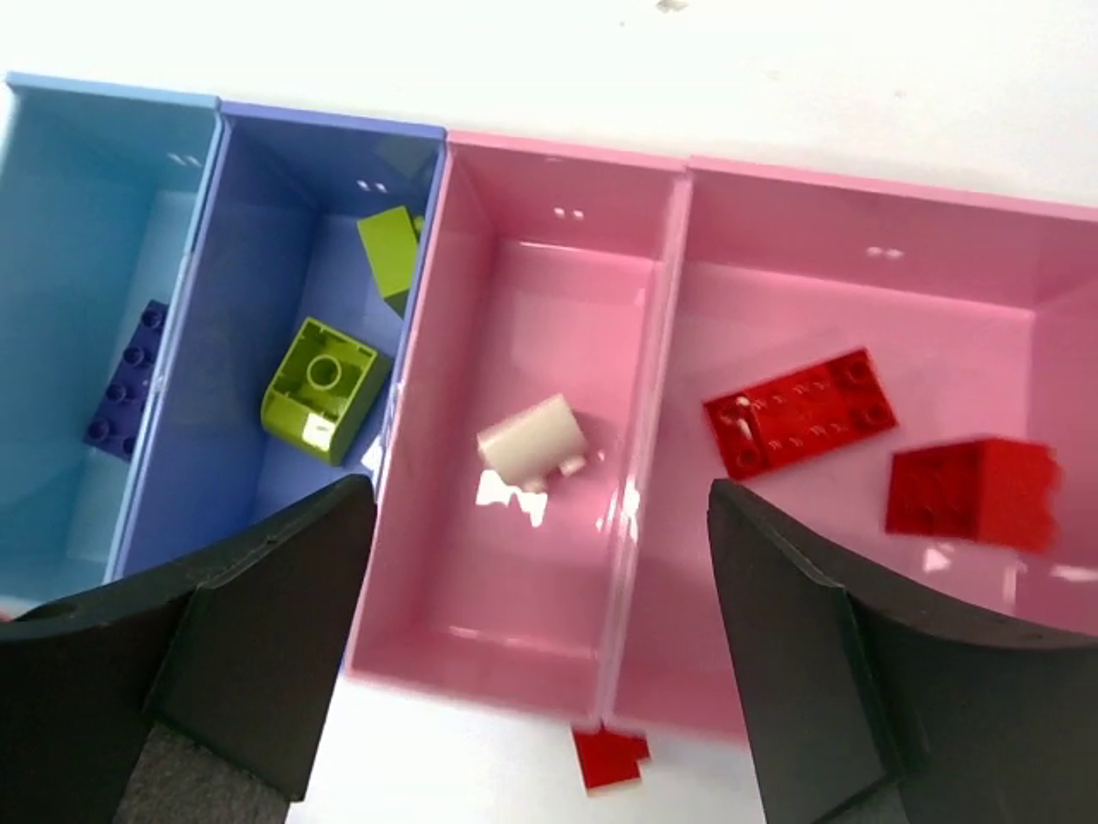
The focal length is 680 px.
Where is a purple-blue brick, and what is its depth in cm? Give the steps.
Position in the image: (124, 404)
Opposite edges: (106, 453), (144, 307)
Apparent size = sqrt((144 - 106)**2 + (453 - 307)**2) = 151 px
True size ~ 6.0 cm
Distance = focal length * true size / apparent size = 680 * 6.0 / 151 = 27.0 cm
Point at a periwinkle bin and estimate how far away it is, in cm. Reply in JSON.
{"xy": [275, 189], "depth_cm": 24.4}
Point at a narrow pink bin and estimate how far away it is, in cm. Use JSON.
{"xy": [549, 567], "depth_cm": 25.6}
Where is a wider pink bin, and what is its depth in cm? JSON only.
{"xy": [824, 224], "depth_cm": 21.9}
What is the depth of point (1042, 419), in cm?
24.4
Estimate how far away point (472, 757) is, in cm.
25.2
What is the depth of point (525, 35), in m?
0.289
